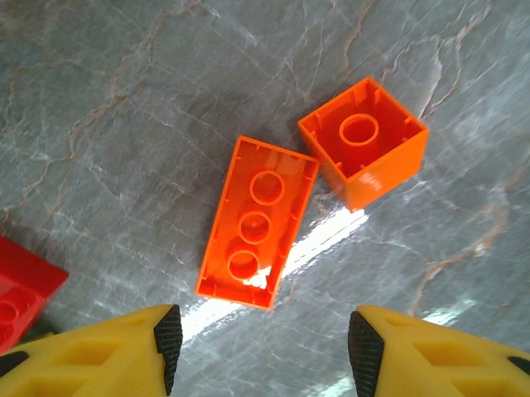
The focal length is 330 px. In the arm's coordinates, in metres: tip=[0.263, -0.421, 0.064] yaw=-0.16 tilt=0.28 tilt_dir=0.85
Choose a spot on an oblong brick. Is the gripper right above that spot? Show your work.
Oblong brick: at (256, 222)
Spot straight below the gripper: (252, 267)
Gap right in the picture ≈ 0.002 m
Gap up in the picture ≈ 0.018 m
Picture right, in the arm's axes = (cos(yaw), sin(yaw)) = (cos(-0.16), sin(-0.16)) = (0.987, -0.159)
Picture up, in the arm's axes = (-sin(yaw), cos(yaw)) = (0.159, 0.987)
Move = gap right × picture right + gap up × picture up = 0.002 × (0.987, -0.159) + 0.018 × (0.159, 0.987) = (0.005, 0.017) m
Target = tip + move = (0.263, -0.421) + (0.005, 0.017) = (0.268, -0.404) m
Length of the move = √(0.005² + 0.017²) = 0.018 m
Lined up (within 0.02 m)? 0.018 < 0.02, so yes
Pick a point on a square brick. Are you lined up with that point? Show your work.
Square brick: at (364, 141)
Spot straight below the gripper: (252, 267)
Gap right in the picture ≈ 0.038 m
Gap up in the picture ≈ 0.049 m
Picture right, in the arm's axes = (cos(yaw), sin(yaw)) = (cos(-0.16), sin(-0.16)) = (0.987, -0.159)
Picture up, in the arm's axes = (-sin(yaw), cos(yaw)) = (0.159, 0.987)
Move = gap right × picture right + gap up × picture up = 0.038 × (0.987, -0.159) + 0.049 × (0.159, 0.987) = (0.045, 0.042) m
Target = tip + move = (0.263, -0.421) + (0.045, 0.042) = (0.308, -0.379) m
Length of the move = √(0.045² + 0.042²) = 0.062 m
Lined up (within 0.02 m)? 0.062 ≥ 0.02, so no
